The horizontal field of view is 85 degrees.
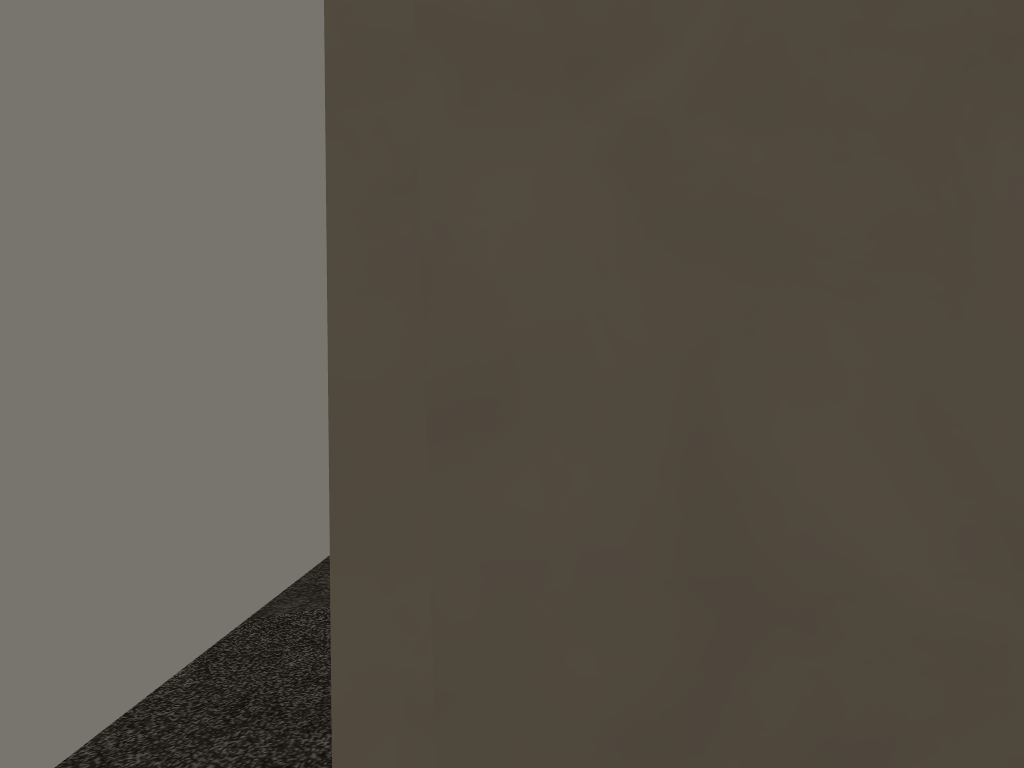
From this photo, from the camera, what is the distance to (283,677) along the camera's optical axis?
1493 mm

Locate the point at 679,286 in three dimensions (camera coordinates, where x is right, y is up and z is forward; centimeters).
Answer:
(18.6, 10.8, 61.9)

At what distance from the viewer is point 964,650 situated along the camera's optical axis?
1.960ft

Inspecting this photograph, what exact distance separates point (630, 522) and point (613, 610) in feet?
0.30

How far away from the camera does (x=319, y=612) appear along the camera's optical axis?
2.08m

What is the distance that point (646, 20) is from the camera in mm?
650

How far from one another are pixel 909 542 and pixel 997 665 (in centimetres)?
15.7

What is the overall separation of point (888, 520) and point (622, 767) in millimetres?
383

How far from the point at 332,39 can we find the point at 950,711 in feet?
3.23

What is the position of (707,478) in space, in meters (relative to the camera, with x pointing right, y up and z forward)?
(0.209, -0.101, 0.598)

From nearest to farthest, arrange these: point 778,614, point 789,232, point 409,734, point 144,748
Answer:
point 409,734
point 778,614
point 789,232
point 144,748

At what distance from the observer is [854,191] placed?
0.65 m

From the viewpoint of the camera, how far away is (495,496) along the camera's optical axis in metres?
0.58

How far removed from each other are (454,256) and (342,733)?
19.50 inches

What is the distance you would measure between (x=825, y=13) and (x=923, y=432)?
1.658 ft

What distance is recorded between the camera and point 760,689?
0.58 metres

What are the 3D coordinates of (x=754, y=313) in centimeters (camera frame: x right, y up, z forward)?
(27.0, 7.8, 62.1)

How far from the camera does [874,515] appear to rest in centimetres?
60.6

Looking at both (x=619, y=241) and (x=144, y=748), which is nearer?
(x=619, y=241)

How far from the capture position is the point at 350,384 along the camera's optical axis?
58.4cm

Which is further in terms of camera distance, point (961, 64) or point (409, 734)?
point (961, 64)

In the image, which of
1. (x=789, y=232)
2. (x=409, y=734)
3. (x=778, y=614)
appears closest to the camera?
(x=409, y=734)

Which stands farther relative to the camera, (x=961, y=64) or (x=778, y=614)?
(x=961, y=64)
